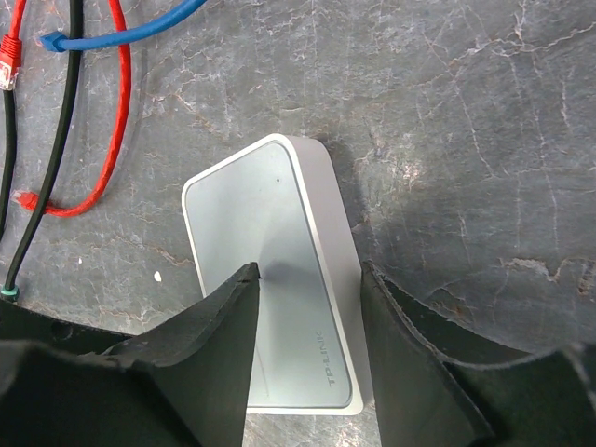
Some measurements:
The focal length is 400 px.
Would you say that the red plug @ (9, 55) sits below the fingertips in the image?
no
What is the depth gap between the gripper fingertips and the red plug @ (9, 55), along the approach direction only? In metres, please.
approx. 0.222 m
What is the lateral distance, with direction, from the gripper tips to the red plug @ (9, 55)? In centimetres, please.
left by 24.0 cm
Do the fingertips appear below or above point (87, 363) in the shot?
above
